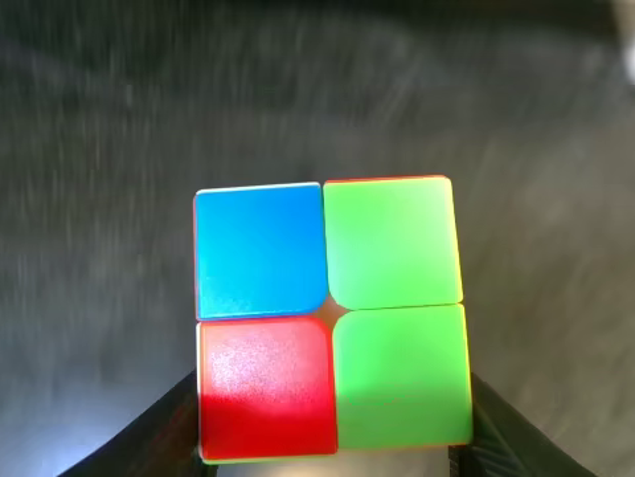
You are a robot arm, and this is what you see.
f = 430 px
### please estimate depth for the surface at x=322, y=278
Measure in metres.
Maybe 0.080 metres.

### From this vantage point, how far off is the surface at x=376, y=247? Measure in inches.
It's about 3.2 inches away.

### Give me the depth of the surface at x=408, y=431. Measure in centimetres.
Somewhere near 7.5 centimetres.

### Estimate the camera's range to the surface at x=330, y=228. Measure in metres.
Approximately 0.082 metres.

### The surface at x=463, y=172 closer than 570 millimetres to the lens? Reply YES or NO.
YES

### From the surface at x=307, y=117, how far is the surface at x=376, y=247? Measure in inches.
Approximately 6.6 inches.

